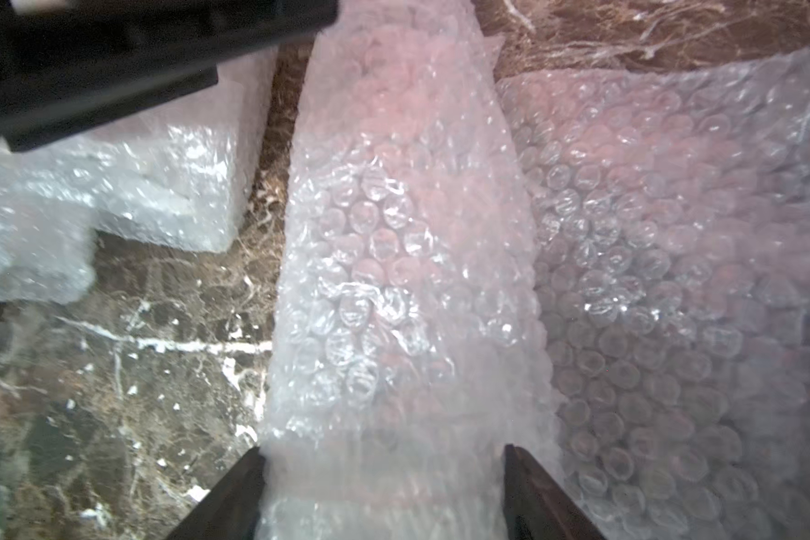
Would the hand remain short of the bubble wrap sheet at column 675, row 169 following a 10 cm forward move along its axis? No
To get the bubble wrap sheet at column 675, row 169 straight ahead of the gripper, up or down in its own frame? Up
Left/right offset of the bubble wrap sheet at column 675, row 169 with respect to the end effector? Right by 11.5 cm
